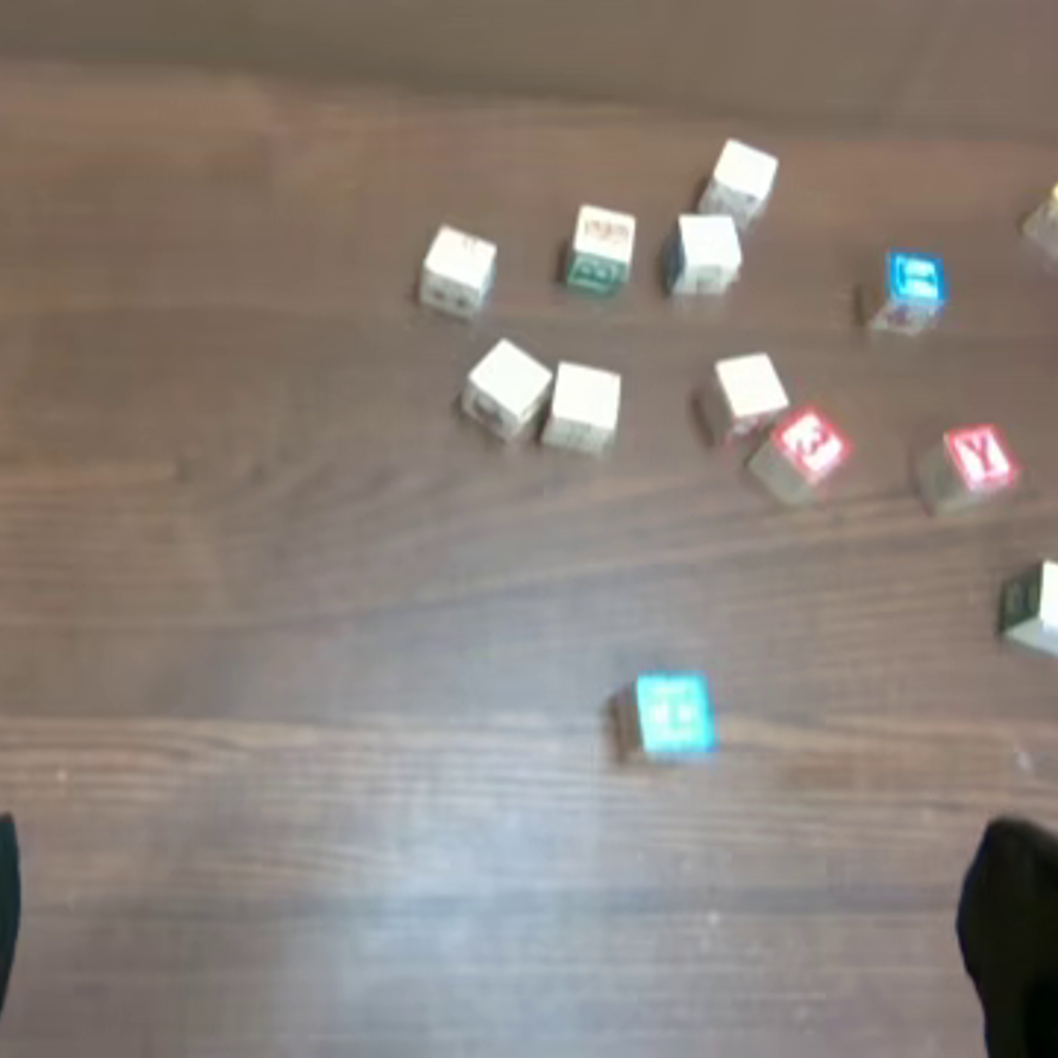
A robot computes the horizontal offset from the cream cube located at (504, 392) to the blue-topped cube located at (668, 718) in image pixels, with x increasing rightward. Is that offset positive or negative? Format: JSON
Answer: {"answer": "positive"}
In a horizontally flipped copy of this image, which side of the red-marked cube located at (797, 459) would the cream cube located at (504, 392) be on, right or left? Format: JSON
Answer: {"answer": "right"}
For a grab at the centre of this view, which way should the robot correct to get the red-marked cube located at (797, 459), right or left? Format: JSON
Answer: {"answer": "right"}
